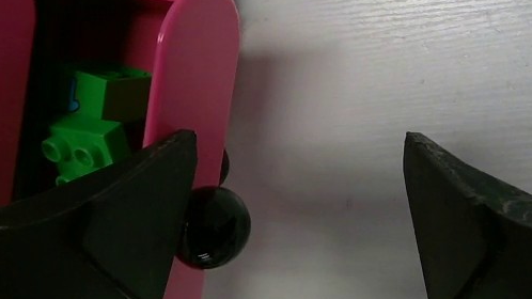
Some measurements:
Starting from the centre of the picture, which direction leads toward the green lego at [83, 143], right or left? left
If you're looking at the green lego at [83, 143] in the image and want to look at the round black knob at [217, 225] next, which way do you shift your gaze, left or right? right
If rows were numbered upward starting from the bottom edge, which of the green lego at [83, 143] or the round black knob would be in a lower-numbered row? the round black knob
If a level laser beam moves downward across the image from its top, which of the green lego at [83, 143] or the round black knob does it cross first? the green lego
